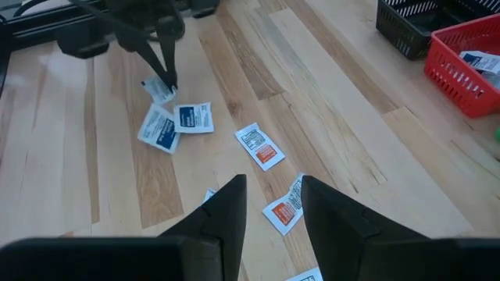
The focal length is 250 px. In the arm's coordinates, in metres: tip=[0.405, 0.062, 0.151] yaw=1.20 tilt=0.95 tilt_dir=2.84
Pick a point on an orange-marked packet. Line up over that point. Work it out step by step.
Orange-marked packet: pixel (259, 146)
Spot straight below the gripper: (277, 253)
Offset right in the image ≈ -0.015 m
Offset up in the image ≈ 0.120 m
Image right, in the arm's axes = (cos(yaw), sin(yaw)) = (cos(1.20), sin(1.20)) = (0.362, 0.932)
Image up, in the arm's axes = (-sin(yaw), cos(yaw)) = (-0.932, 0.362)
Move = offset right · image right + offset up · image up = -0.015 · (0.362, 0.932) + 0.120 · (-0.932, 0.362) = (-0.117, 0.029) m
Goal = tip + move = (0.405, 0.062) + (-0.117, 0.029) = (0.288, 0.091) m
Distance to move = √((-0.117)² + 0.029²) = 0.121 m
Lined up already (within 0.02 m)? 0.121 ≥ 0.02, so no
